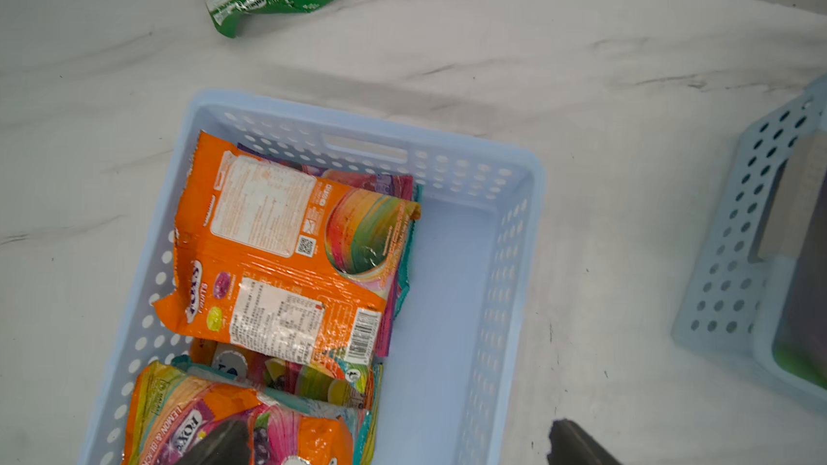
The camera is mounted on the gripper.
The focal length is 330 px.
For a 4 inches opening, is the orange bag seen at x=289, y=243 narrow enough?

nope

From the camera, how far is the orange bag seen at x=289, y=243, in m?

0.232 meters

